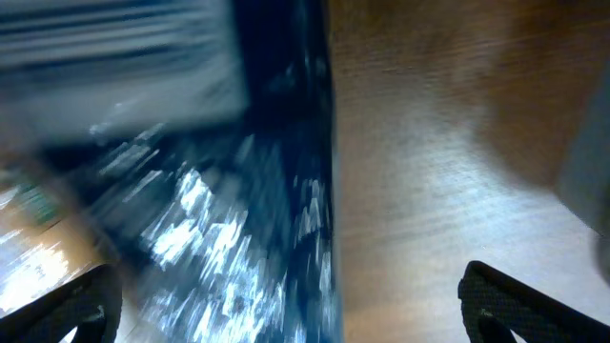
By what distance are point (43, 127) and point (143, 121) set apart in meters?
0.037

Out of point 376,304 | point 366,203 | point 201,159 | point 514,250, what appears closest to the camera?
point 201,159

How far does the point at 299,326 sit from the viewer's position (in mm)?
211

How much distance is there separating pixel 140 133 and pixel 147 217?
0.045 metres

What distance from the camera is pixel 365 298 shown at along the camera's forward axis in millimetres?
201

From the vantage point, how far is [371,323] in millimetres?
221

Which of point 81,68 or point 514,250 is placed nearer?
point 81,68

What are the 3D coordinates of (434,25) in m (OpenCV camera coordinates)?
(0.043, -0.050, 0.104)

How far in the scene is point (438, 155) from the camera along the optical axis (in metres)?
0.138

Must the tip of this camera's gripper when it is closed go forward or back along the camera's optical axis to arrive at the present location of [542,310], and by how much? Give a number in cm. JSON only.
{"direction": "back", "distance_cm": 2.8}

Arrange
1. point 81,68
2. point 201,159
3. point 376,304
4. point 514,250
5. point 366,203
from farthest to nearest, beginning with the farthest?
point 376,304, point 514,250, point 366,203, point 201,159, point 81,68

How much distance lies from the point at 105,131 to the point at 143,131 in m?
0.014

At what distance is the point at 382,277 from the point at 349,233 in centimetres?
4.7

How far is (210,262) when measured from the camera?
0.165 meters

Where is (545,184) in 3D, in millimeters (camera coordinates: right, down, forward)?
(120, 6, 153)

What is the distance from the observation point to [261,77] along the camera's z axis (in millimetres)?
111

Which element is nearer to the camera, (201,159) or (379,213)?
(201,159)

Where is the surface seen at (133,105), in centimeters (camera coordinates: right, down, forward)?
(-6.3, -2.5, 11.2)

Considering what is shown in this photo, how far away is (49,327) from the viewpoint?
59mm

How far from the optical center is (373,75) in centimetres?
11.4

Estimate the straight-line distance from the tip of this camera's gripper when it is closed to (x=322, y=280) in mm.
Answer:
95

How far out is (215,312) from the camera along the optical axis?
19.2 centimetres

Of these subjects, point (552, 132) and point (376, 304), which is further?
point (376, 304)

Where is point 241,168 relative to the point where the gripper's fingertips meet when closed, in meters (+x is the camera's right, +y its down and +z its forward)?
(-0.027, -0.035, 0.038)

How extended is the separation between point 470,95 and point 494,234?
93 millimetres

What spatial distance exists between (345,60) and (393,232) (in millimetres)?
97

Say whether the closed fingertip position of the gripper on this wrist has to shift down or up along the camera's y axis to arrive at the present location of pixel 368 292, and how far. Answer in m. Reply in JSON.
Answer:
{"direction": "down", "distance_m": 0.043}
